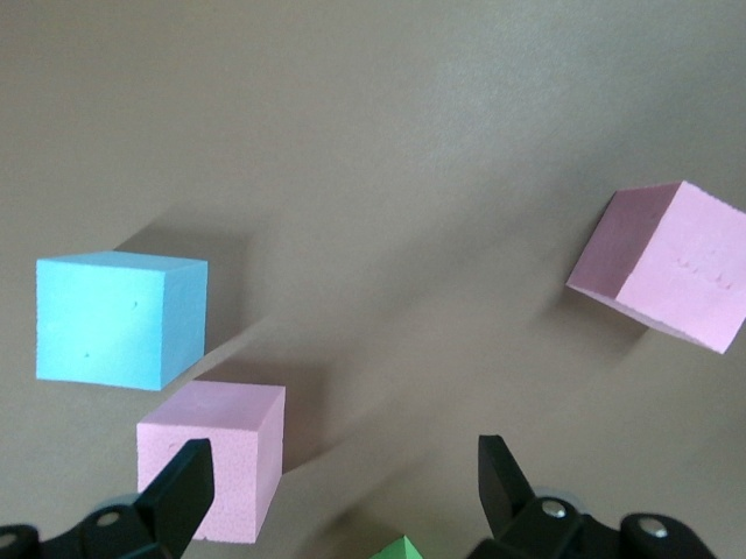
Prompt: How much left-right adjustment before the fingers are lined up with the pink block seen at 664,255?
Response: right by 0.148 meters

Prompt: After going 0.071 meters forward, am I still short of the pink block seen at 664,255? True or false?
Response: false

